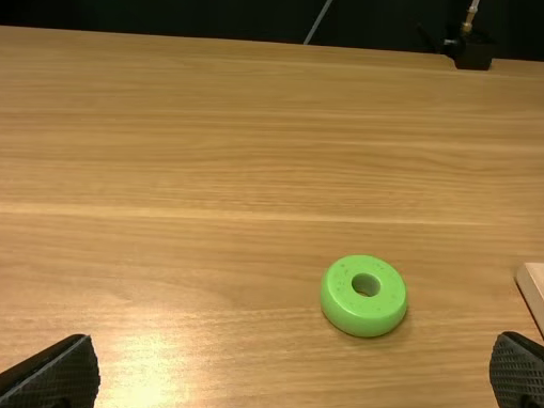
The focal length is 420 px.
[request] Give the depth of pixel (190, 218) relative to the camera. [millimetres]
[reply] 309 mm
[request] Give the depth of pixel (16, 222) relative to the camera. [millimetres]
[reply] 296 mm
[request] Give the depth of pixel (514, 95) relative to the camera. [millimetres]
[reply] 501 mm
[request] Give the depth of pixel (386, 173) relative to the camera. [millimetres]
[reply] 364 mm
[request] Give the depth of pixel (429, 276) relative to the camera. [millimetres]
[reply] 276 mm
